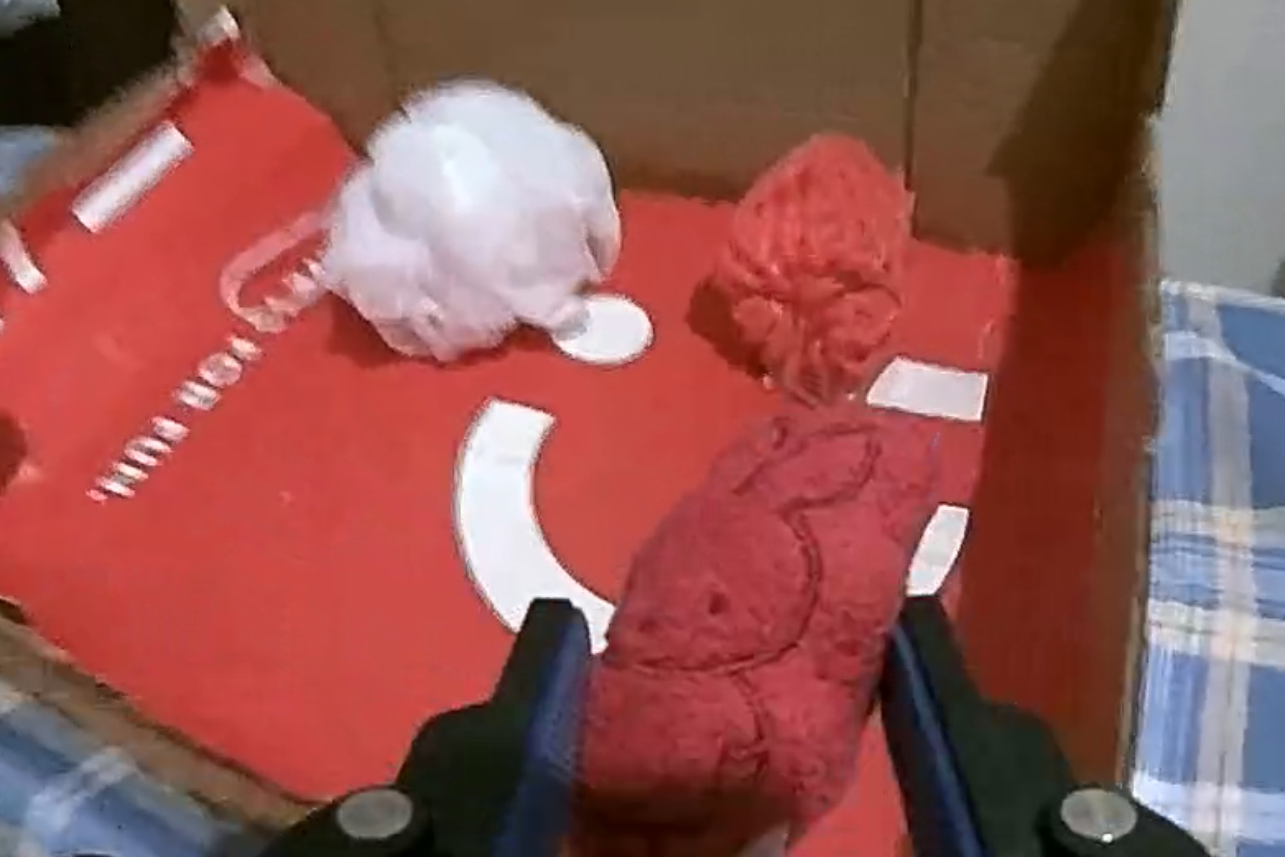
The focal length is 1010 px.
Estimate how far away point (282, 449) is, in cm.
27.9
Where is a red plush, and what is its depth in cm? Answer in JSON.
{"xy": [731, 686], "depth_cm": 10.3}
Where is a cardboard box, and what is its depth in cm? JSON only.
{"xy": [705, 4], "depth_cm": 31.7}
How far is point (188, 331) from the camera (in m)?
0.322
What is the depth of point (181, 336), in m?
0.320
